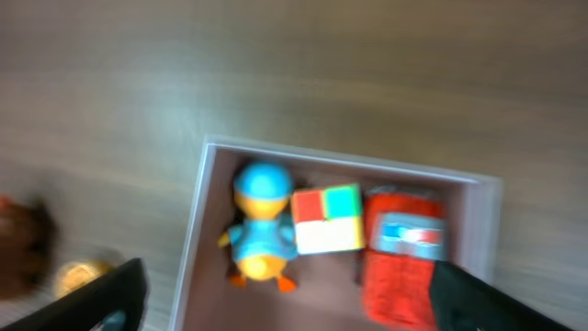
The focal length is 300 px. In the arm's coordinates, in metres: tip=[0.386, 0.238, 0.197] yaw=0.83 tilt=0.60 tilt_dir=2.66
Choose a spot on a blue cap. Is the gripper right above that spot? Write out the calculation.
Blue cap: at (264, 180)
Going straight down, the gripper lands at: (324, 234)
Offset right in the image ≈ -0.054 m
Offset up in the image ≈ 0.046 m
Image right, in the arm's axes = (cos(yaw), sin(yaw)) = (cos(0.83), sin(0.83)) = (0.675, 0.738)
Image up, in the arm's axes = (-sin(yaw), cos(yaw)) = (-0.738, 0.675)
Move = offset right · image right + offset up · image up = -0.054 · (0.675, 0.738) + 0.046 · (-0.738, 0.675) = (-0.070, -0.009) m
Target = tip + move = (0.386, 0.238) + (-0.070, -0.009) = (0.316, 0.229) m
Length of the move = √((-0.070)² + (-0.009)²) = 0.071 m
Lined up (within 0.02 m)? 0.071 ≥ 0.02, so no
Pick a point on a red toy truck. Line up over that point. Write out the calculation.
Red toy truck: at (405, 225)
Going straight down, the gripper lands at: (324, 234)
Offset right in the image ≈ 0.061 m
Offset up in the image ≈ 0.010 m
Image right, in the arm's axes = (cos(yaw), sin(yaw)) = (cos(0.83), sin(0.83)) = (0.675, 0.738)
Image up, in the arm's axes = (-sin(yaw), cos(yaw)) = (-0.738, 0.675)
Move = offset right · image right + offset up · image up = 0.061 · (0.675, 0.738) + 0.010 · (-0.738, 0.675) = (0.034, 0.052) m
Target = tip + move = (0.386, 0.238) + (0.034, 0.052) = (0.420, 0.290) m
Length of the move = √(0.034² + 0.052²) = 0.062 m
Already lined up (within 0.02 m)? 0.062 ≥ 0.02, so no
